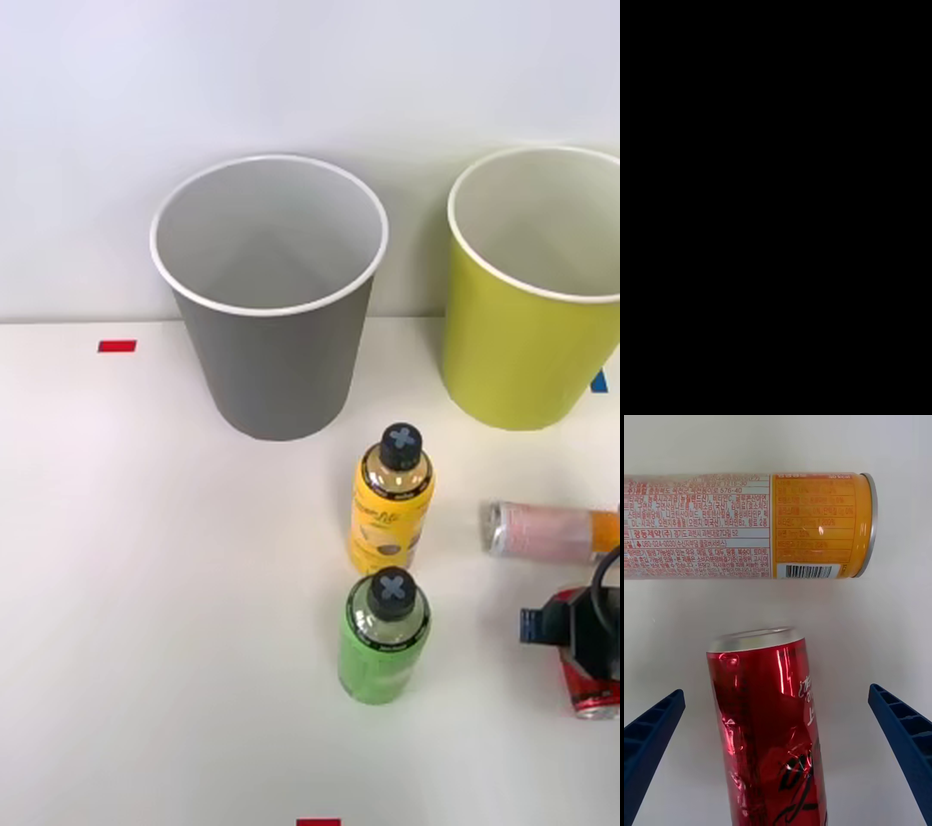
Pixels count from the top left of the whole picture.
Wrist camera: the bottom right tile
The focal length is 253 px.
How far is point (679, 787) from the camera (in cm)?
16.6
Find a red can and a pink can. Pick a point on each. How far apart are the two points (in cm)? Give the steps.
Red can: at (769, 723), depth ~ 11.3 cm
Pink can: at (745, 525), depth ~ 10.8 cm
Offset across the image ~ 8.8 cm
Depth offset = 11.3 - 10.8 = 0.5 cm
Straight-line distance = sqrt(offset across the image**2 + depth offset**2) = sqrt(8.8**2 + 0.5**2) = 8.8 cm
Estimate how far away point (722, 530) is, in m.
0.109
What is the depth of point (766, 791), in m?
0.113
